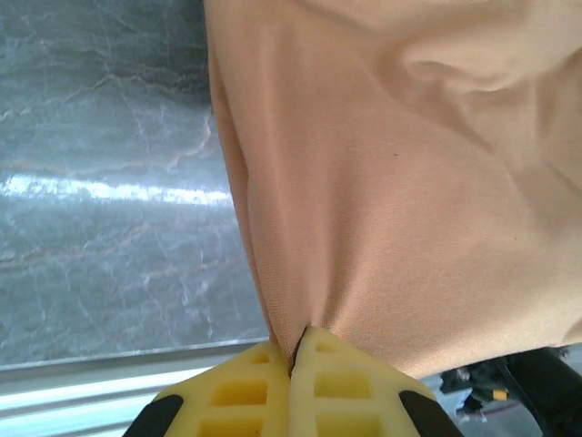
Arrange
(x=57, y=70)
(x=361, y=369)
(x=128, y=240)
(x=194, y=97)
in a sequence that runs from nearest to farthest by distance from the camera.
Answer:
1. (x=361, y=369)
2. (x=57, y=70)
3. (x=194, y=97)
4. (x=128, y=240)

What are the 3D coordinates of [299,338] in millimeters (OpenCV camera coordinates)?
(3, 27, 80)

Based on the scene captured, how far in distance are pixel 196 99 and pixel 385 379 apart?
5.27 inches

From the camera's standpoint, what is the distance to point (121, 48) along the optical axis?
0.136m

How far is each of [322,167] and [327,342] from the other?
0.096m

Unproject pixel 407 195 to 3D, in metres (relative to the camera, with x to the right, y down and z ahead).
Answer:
(0.062, -0.012, 0.184)

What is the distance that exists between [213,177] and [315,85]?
65mm

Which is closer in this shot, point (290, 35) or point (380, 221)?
point (290, 35)

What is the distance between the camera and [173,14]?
137 millimetres

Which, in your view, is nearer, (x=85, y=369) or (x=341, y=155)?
(x=341, y=155)

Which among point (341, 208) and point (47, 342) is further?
point (47, 342)

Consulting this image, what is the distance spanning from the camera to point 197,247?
19.0 cm

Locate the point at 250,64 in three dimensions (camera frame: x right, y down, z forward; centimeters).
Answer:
(-1.4, -6.0, 13.8)

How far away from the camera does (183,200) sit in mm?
175

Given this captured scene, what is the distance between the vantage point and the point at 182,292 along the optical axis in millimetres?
200

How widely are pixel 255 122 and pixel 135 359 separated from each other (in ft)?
0.528

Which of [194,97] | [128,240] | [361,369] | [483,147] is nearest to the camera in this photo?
[361,369]

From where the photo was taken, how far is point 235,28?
0.440ft

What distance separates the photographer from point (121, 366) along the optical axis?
0.687 ft

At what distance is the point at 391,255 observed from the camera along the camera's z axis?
0.585 feet

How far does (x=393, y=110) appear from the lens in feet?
0.575

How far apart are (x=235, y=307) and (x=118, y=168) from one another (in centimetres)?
10.8

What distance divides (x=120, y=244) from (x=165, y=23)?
0.101 m
